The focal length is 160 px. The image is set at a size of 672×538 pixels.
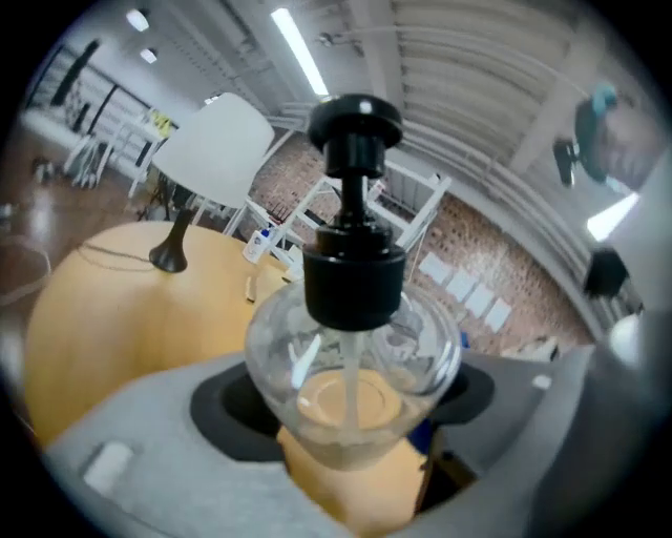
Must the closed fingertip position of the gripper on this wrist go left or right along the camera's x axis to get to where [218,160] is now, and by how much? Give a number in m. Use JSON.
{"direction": "left", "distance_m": 0.212}

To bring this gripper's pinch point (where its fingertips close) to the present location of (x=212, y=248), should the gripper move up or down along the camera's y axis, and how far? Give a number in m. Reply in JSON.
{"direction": "up", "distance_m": 0.111}

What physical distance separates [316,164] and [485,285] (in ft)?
9.189

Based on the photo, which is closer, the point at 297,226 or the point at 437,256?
the point at 437,256

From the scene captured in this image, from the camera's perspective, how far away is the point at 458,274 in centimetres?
140.5

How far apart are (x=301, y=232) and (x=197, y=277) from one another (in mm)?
1872

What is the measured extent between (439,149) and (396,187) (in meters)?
0.720

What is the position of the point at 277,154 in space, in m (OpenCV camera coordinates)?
(-1.294, -2.188, 2.616)

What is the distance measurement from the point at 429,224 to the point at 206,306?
1877 millimetres

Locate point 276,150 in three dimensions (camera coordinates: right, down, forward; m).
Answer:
(-1.352, -2.336, 2.655)

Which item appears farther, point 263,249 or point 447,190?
point 447,190

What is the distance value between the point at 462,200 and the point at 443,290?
107.4 centimetres

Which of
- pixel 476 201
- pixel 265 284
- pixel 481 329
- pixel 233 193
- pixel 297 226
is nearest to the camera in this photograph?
pixel 233 193

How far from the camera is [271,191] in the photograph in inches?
96.61

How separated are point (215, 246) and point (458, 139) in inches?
95.80

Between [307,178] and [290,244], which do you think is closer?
[290,244]

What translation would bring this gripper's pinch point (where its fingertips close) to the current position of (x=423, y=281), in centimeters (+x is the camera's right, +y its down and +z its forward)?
(81.3, 10.4, 140.1)

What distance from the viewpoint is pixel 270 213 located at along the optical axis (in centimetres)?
186.0

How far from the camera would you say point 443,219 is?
1537 millimetres

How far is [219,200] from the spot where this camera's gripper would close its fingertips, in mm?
300

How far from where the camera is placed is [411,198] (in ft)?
4.795

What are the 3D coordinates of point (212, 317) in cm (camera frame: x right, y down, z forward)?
(-26.2, 10.5, 25.5)

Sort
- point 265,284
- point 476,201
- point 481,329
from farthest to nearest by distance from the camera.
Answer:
point 476,201
point 481,329
point 265,284

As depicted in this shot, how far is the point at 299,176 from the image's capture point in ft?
7.614

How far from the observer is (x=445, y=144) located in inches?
53.32

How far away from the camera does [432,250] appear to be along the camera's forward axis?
1.529m

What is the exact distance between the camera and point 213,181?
200 millimetres
